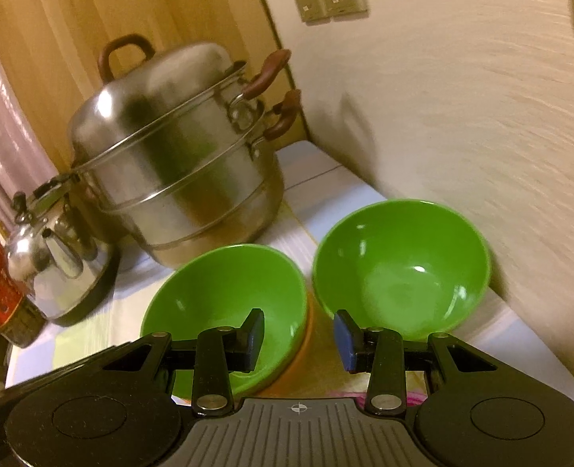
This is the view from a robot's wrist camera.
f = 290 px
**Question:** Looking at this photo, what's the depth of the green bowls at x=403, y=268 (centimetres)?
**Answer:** 28.7

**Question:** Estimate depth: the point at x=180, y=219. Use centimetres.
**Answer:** 35.2

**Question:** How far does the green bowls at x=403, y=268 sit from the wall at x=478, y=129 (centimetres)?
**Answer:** 15.7

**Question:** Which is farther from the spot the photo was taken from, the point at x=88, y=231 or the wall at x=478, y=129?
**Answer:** point at x=88, y=231

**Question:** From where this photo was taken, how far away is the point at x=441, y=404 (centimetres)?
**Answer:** 5.1

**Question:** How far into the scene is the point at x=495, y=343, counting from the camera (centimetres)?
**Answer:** 21.4

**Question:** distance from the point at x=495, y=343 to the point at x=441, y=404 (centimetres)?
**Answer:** 23.7

